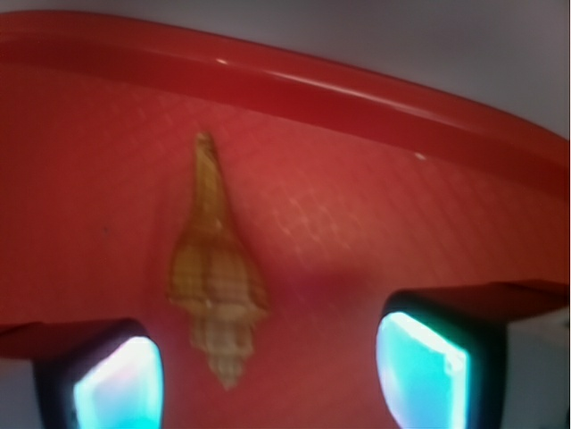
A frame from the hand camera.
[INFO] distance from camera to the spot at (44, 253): 12.4 centimetres.
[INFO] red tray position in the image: (376, 258)
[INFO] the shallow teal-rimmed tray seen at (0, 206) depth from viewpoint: Not in view.
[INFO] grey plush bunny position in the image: Not found.
